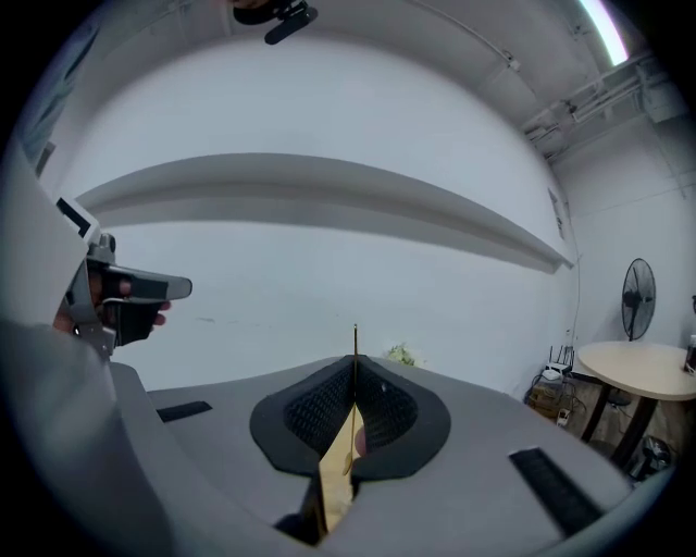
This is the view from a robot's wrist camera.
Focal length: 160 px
Is pixel (335, 168) nearer to the point the photo was taken from than pixel (275, 224)?
=> yes
Looking at this photo, what's the depth of pixel (236, 375) (inches)? Digits only.
=> 17.8
Not the pixel distance, the real one: how far is pixel (221, 183) from pixel (236, 375) (inches)? Digits only.
=> 27.3
If I'm looking through this camera, how far away is pixel (294, 214) (inches)? Digits only.
=> 21.0
Could you estimate how far pixel (239, 329) is from the camera (inches)? Digits only.
=> 18.6
If you stretched a string from pixel (372, 132) straight to pixel (294, 214), how long would it be (inches)? Digits only.
=> 15.2
Find the depth of pixel (221, 183). [inches] Digits only.
=> 18.3
